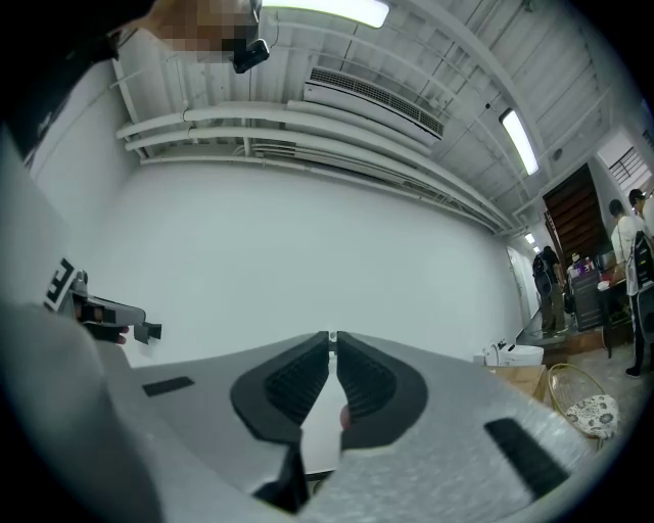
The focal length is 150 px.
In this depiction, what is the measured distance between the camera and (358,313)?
102.0cm

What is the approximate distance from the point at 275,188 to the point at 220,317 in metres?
1.116

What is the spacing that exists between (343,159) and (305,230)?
0.893 m

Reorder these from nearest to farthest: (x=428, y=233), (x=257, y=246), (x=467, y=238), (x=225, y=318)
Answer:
1. (x=225, y=318)
2. (x=257, y=246)
3. (x=428, y=233)
4. (x=467, y=238)

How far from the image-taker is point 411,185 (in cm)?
175.9

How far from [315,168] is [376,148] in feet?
2.040

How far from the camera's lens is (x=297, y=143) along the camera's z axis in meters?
1.220

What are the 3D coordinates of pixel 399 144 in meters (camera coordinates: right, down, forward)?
(0.671, -1.061, 1.169)

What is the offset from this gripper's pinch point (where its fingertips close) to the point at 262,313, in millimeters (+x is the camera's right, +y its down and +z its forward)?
(-387, 282, 754)

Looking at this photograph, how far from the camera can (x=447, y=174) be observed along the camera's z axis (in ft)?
4.516

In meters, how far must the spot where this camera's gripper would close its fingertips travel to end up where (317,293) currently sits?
0.917

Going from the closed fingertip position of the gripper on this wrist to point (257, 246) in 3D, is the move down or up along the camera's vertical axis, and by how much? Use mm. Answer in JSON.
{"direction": "up", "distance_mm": 132}

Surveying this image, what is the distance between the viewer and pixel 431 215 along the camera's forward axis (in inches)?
71.93

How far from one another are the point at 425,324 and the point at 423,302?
0.188m

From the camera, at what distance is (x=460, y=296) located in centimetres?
138.3

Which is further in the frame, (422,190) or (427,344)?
(422,190)

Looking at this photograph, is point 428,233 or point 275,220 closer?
point 275,220

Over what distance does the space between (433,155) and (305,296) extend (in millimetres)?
2213

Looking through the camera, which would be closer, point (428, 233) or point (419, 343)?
point (419, 343)

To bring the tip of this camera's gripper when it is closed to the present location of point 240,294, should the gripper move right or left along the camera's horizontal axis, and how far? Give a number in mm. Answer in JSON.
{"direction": "left", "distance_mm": 531}

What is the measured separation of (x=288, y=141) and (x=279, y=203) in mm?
635

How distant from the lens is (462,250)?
1.748 m

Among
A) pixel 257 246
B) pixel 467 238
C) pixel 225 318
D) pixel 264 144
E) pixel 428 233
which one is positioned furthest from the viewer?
pixel 467 238

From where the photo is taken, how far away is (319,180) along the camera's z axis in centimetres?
146.8

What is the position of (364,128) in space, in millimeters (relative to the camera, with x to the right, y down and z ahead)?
(321, -1126, 1082)

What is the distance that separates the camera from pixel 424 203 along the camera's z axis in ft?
6.189

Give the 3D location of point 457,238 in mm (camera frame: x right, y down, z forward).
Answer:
(1878, -280, 1826)
